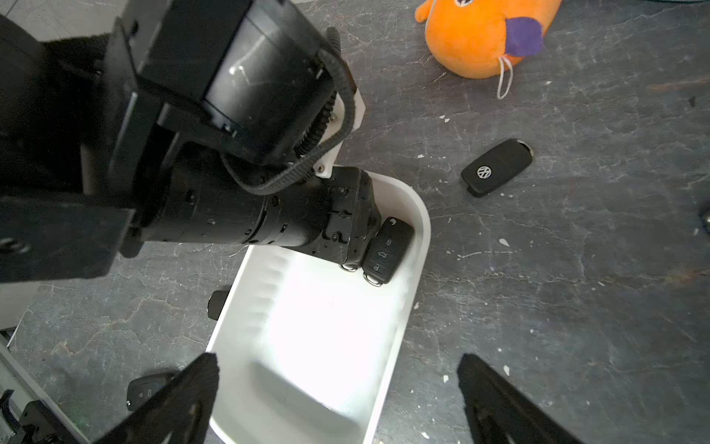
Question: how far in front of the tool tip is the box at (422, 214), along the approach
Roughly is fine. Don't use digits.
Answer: one hundred twenty-six millimetres

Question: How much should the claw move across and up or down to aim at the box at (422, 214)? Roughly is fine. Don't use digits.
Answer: right by sixty-six millimetres, up by one millimetre

